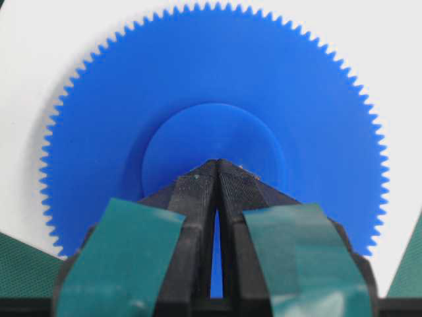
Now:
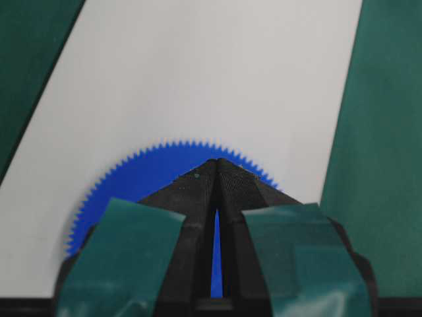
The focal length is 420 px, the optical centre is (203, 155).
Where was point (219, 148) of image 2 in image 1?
[324, 47]
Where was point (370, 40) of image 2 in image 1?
out of view
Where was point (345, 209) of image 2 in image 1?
out of view
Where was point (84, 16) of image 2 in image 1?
out of view
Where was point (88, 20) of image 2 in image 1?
out of view
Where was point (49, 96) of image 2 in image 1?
out of view
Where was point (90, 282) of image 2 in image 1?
on the gripper
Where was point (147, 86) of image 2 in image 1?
out of view
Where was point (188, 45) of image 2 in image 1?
out of view
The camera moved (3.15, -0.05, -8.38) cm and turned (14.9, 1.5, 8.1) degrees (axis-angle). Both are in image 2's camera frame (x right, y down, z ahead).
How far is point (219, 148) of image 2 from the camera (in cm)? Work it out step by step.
In image 1: (324, 47)
Lens distortion: small
Corrected for the turn = (324, 47) rotated by (-14.9, -1.5, -8.1) degrees = (300, 144)
Disparity in x = 300 - 219 = 81 px
Pixels from centre = 300 - 203 = 97 px
Depth = (focal length * move right - pixels from centre * move ahead) / disparity = (420 * 3.15 - 97 * (-8.38)) / 81 = (1323 - (-812.86)) / 81 = 2135.86 / 81 = 26.4 cm
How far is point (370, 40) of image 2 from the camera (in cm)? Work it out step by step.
In image 1: out of view, so can't triangulate
Estimated depth ~ 29.0 cm
